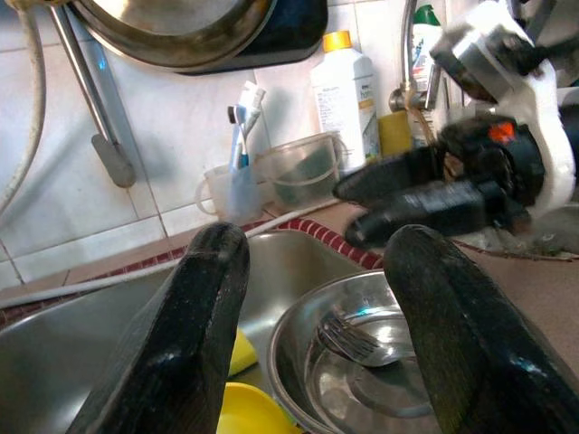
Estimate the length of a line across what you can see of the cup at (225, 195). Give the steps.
Actual span: about 10.2 cm
Edges: (194, 195), (260, 195)
Apparent span = 260 - 194 = 66 px
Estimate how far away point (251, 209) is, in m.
0.52
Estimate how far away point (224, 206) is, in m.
0.51
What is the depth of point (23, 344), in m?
0.40
